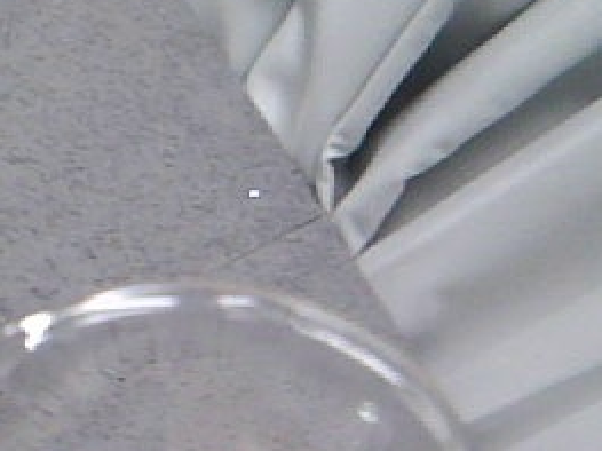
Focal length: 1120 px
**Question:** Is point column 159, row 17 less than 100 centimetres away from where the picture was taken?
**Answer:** yes

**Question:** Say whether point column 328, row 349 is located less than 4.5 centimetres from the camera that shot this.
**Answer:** no

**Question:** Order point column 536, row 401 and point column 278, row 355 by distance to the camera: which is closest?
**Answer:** point column 278, row 355

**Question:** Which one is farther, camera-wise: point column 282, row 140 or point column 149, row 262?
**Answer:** point column 282, row 140

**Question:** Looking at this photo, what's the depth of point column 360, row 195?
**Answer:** 57.1 centimetres

